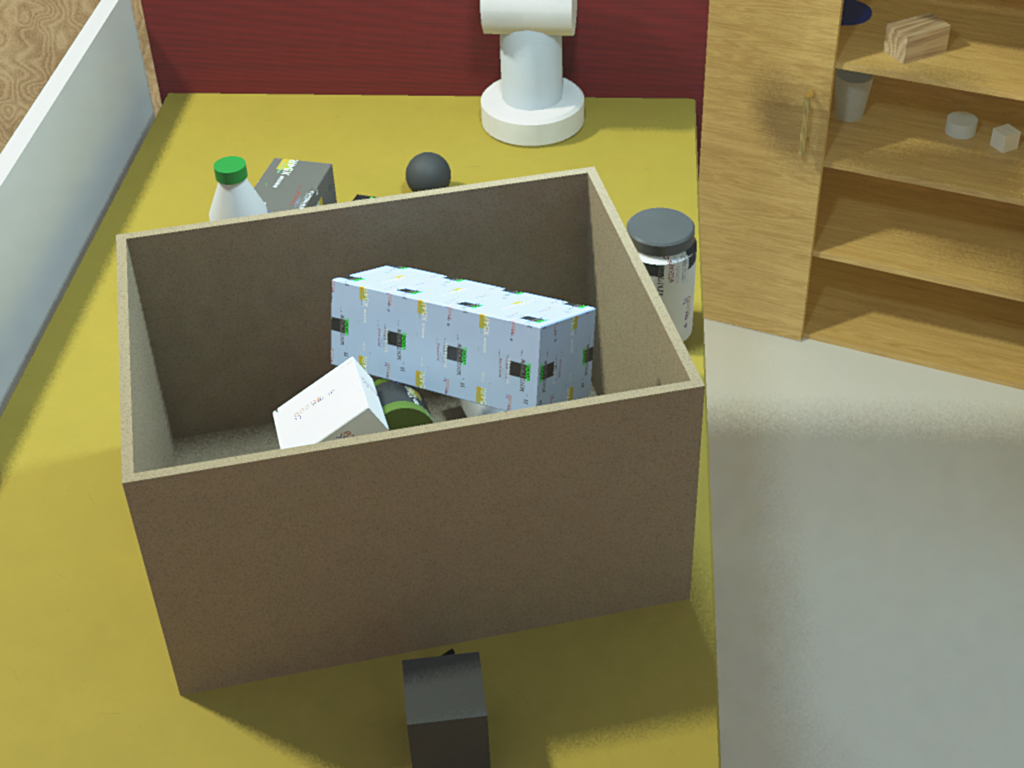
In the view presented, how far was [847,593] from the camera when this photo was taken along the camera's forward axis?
7.306 ft

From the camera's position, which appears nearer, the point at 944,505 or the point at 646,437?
the point at 646,437

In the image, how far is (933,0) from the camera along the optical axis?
2.493 metres

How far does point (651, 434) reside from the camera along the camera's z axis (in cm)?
104.7

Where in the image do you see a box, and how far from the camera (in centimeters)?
(332, 409), 106.6 centimeters

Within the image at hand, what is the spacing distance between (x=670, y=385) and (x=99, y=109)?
3.048ft

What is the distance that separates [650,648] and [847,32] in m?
1.575

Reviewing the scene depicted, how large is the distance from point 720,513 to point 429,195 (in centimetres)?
126.0

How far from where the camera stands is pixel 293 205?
4.861 feet

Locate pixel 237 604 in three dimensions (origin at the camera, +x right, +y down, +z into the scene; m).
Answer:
(-0.198, 0.159, 1.064)

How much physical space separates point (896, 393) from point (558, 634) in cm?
157.8

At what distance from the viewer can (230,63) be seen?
5.910ft

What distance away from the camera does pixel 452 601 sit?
1.111 meters

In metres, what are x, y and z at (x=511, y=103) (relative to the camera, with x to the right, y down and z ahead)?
(-0.001, -0.324, 1.709)

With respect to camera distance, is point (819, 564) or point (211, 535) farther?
point (819, 564)

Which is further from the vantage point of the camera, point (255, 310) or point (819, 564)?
point (819, 564)

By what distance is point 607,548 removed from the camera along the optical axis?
1.112 m

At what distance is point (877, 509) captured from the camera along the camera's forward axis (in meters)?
2.362
